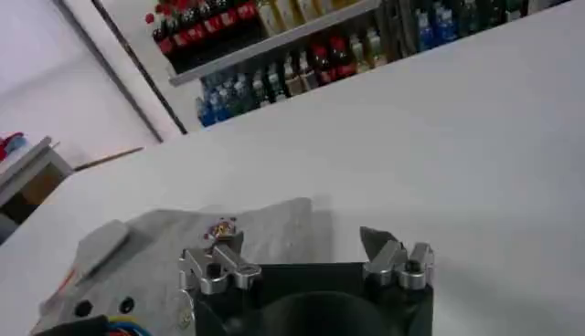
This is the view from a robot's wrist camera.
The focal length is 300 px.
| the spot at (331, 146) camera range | 376 millimetres |
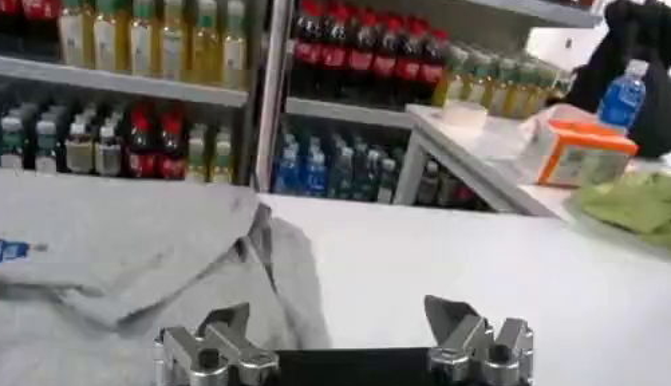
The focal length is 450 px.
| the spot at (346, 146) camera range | 1306 millimetres |
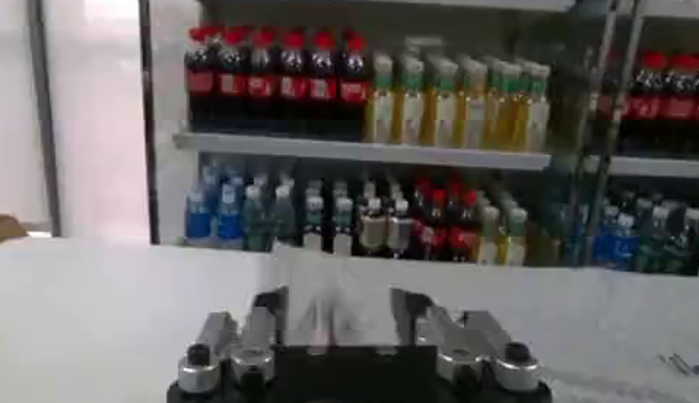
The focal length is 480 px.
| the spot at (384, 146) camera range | 1128 millimetres |
